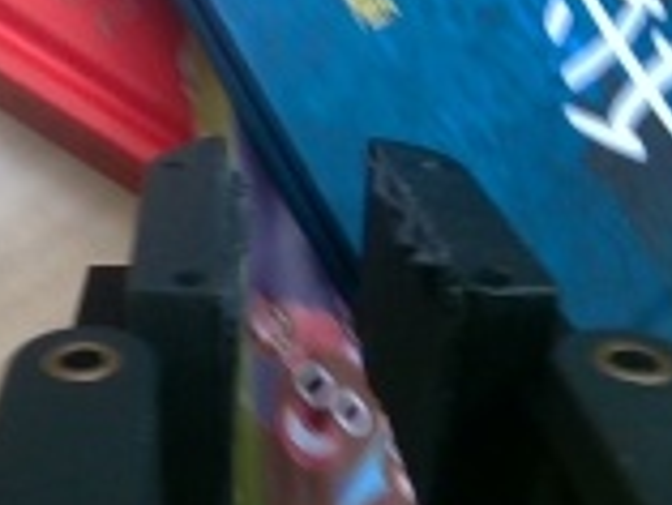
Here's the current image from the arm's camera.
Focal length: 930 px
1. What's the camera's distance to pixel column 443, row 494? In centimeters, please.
8.1 cm
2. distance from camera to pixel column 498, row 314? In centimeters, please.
7.5 cm
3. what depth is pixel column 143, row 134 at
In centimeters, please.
12.3 cm
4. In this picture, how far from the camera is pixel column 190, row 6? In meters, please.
0.120 m
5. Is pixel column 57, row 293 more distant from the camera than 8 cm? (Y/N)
Y
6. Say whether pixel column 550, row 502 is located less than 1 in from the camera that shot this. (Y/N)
N
